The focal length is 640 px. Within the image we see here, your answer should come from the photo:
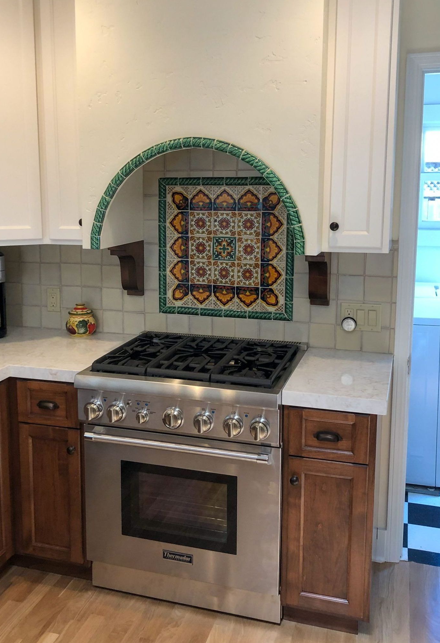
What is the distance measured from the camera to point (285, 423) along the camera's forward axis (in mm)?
2210

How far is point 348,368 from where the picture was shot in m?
2.45

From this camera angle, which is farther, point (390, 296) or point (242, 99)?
point (390, 296)

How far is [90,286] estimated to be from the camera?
9.75 ft

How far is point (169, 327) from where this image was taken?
2894 millimetres

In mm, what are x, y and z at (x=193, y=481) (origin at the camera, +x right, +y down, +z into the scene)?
(-96, 572, 2327)

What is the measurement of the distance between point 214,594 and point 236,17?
206 centimetres

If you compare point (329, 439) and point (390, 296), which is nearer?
point (329, 439)

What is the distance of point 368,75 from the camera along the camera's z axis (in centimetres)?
217

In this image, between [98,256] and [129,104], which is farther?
[98,256]

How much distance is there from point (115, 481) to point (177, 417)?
384 mm

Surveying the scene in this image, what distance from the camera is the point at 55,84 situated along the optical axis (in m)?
2.50

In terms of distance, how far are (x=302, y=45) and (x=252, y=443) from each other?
1350 mm

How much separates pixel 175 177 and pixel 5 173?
2.34 ft

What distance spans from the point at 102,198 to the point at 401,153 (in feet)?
3.89

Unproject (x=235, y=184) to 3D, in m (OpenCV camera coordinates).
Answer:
(0.06, -0.58, 2.69)

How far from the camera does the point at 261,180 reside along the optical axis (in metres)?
2.64

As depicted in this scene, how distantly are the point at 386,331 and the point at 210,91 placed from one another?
1185mm

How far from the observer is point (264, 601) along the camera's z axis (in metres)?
2.36

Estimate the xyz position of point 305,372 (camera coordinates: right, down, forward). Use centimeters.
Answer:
(31, 19, 238)

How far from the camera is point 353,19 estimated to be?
2151 millimetres
